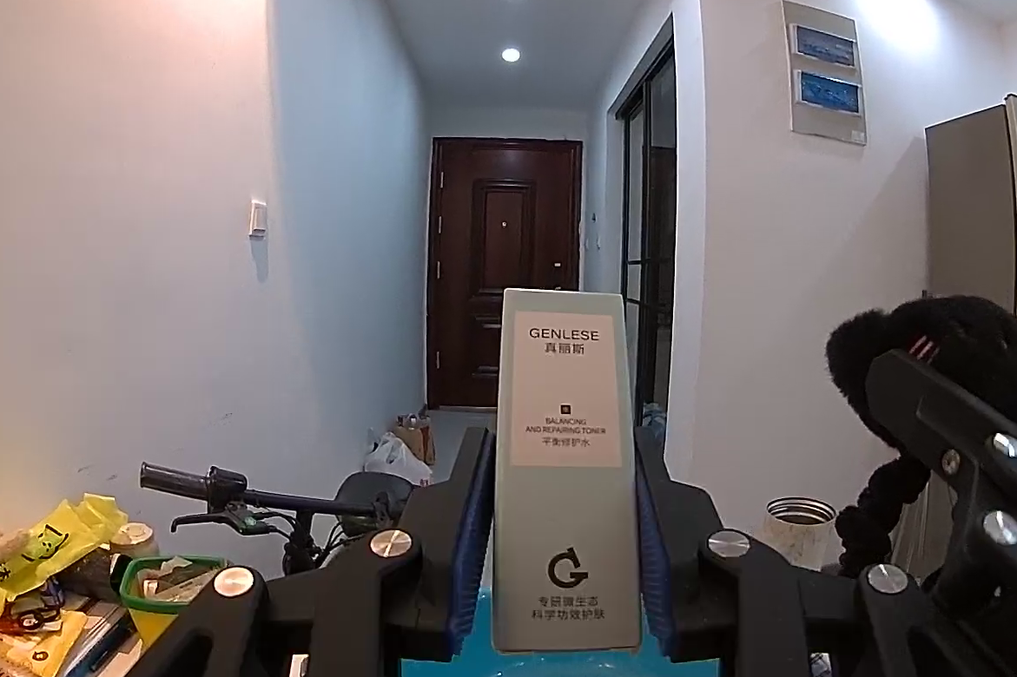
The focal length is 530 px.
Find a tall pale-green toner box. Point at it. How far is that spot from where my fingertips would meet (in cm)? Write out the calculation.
Where the fingertips would meet: at (557, 441), depth ≈ 13.1 cm
Tall pale-green toner box: at (564, 474), depth ≈ 9.8 cm
Ahead = object depth - fingertip depth = 9.8 - 13.1 = -3.3 cm
Right of the fingertips ≈ 0.2 cm
Down from the fingertips ≈ -0.2 cm
Straight-line distance = √(ahead² + right² + down²) = √((-3.3)² + 0.2² + (-0.2)²) = 3.3 cm
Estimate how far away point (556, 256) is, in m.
4.16
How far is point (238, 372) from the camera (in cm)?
112.1
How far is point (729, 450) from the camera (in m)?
1.63
